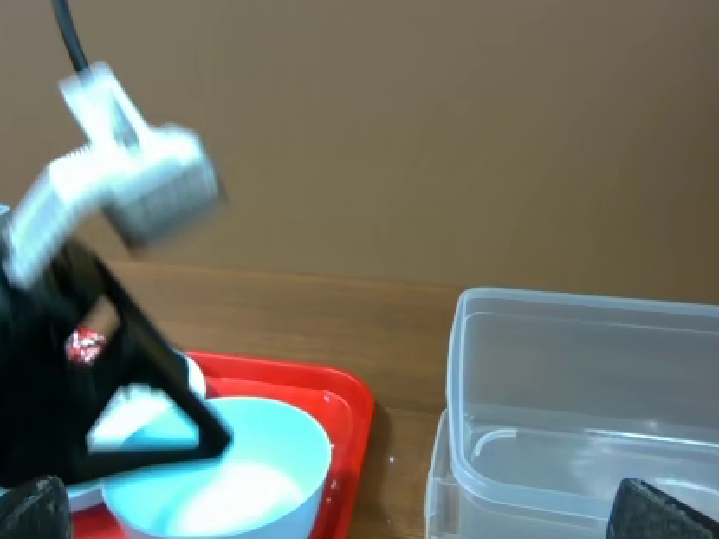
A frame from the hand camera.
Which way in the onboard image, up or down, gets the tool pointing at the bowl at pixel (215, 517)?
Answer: down
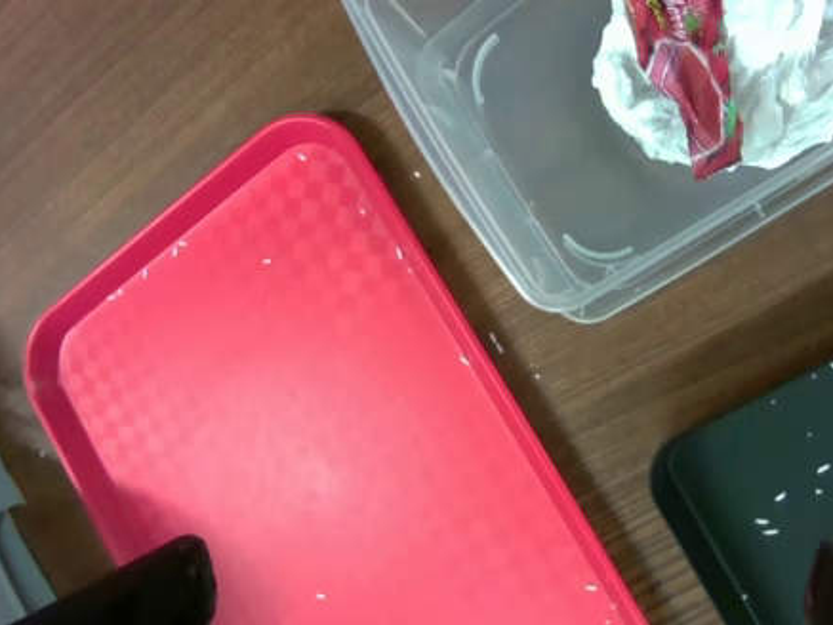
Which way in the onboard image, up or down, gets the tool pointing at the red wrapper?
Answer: up
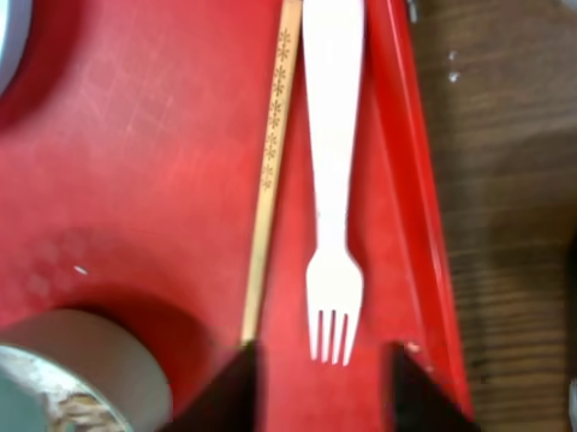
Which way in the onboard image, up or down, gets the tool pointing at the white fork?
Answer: up
